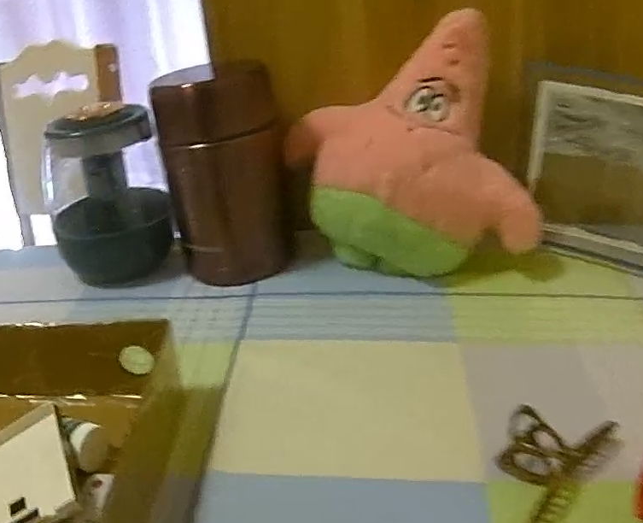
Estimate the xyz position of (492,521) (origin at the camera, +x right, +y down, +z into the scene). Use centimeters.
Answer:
(9.8, 13.9, 32.5)

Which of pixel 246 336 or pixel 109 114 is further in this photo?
pixel 109 114

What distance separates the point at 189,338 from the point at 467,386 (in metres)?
0.23

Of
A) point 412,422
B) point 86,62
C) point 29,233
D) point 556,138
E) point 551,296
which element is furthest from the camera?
point 29,233

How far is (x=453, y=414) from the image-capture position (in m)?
0.41

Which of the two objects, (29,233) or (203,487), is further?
(29,233)

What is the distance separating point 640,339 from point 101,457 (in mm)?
415

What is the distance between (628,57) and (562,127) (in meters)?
0.12

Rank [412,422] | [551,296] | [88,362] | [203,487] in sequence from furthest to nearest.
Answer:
1. [551,296]
2. [88,362]
3. [412,422]
4. [203,487]

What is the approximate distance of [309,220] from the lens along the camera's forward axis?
2.065ft

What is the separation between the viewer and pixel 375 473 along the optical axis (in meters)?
0.37

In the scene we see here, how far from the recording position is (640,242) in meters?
0.55

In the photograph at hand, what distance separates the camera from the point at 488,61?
55.1 cm

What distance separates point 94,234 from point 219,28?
9.23 inches

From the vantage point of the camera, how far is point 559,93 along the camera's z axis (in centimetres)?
57.1

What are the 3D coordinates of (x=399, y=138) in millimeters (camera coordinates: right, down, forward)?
(65, -102, 522)

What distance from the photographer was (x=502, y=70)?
595 mm

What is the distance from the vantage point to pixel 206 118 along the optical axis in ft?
1.76

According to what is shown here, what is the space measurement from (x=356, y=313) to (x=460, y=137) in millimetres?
178

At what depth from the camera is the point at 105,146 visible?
56.2 cm

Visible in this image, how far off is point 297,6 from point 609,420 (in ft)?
1.47

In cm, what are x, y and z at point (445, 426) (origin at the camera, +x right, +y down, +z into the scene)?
(8.1, 10.4, 39.9)
